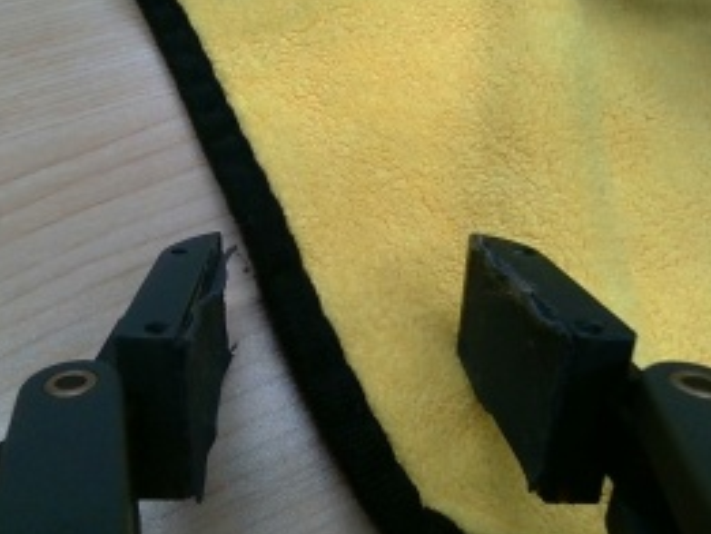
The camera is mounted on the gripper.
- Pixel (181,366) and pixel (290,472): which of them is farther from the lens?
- Pixel (290,472).
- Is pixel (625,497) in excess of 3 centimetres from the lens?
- Yes.
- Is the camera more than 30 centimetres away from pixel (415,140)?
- No.
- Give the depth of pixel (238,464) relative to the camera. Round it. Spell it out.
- Ten centimetres.
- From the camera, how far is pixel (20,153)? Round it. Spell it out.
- Twelve centimetres.
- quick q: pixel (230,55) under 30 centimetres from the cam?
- Yes.
